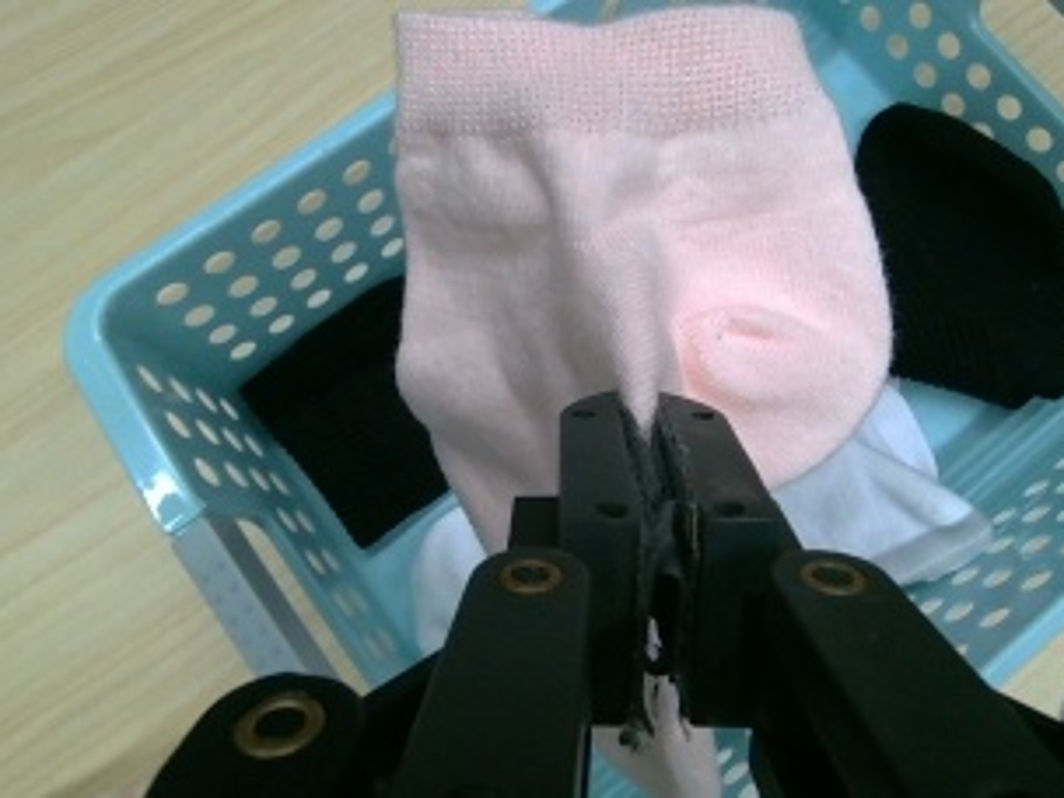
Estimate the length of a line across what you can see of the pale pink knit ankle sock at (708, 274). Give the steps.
Real size: about 8.7 cm
Edge pixels: (408, 282), (880, 270)
Size in the image = sqrt((880 - 408)^2 + (282 - 270)^2) = 472 px
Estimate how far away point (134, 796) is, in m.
0.24
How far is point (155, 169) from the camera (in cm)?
28.5
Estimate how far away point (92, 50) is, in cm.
29.4
